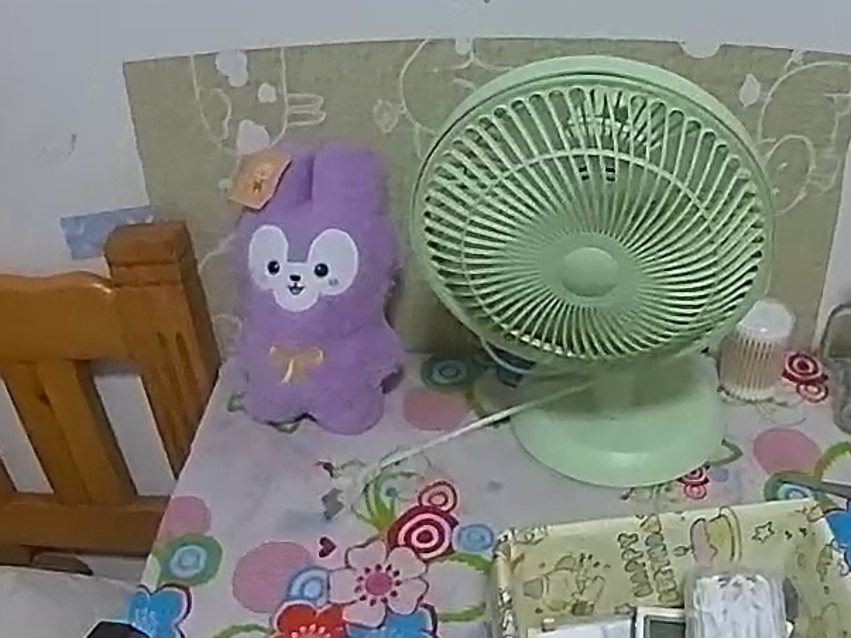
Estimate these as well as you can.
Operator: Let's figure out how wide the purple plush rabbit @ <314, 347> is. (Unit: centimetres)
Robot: 11.7
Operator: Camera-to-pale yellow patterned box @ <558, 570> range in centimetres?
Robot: 50.2
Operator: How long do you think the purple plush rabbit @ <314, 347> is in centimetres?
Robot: 21.6
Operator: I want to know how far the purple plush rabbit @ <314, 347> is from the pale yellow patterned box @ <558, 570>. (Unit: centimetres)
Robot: 27.5
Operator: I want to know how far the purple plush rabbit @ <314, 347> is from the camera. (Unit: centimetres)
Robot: 65.7
